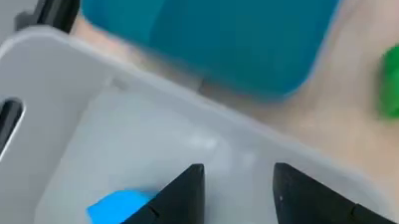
Q: From where this photo was taken, how far away is the blue brick at (119, 211) in centimetres?
A: 18.4
Q: how do i move the hand so it points straight at the blue brick at (119, 211), left/right and up/down
Answer in centimetres. Use signs: + is right and up.
A: (-6.0, -5.8)
